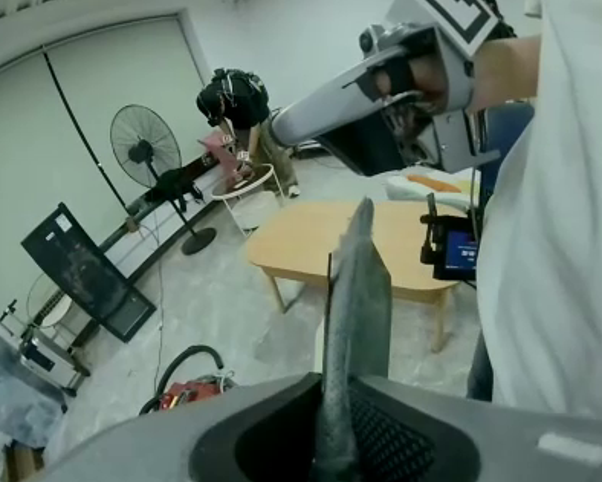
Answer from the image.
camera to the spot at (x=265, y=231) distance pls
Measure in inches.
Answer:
45.2 in.
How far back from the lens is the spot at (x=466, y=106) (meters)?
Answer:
0.136 m.
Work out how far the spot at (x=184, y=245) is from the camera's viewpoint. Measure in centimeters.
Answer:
240.1 cm.
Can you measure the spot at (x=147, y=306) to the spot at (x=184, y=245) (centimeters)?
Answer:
85.3 cm.
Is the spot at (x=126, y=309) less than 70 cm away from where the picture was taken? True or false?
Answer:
False.
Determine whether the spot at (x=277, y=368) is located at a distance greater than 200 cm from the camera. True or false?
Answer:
False.
